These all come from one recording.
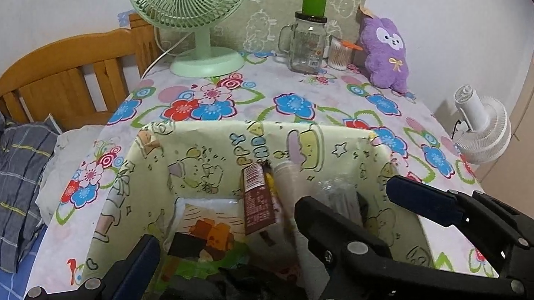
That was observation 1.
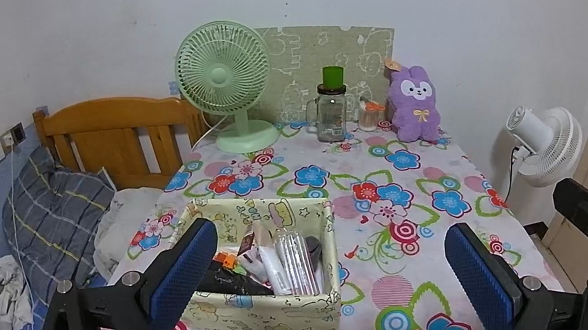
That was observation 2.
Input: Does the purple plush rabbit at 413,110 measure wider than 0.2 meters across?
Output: No
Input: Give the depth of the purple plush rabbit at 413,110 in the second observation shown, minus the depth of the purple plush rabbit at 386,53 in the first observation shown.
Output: 0.28 meters
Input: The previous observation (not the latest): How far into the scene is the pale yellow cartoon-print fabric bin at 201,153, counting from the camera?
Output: 0.18 meters
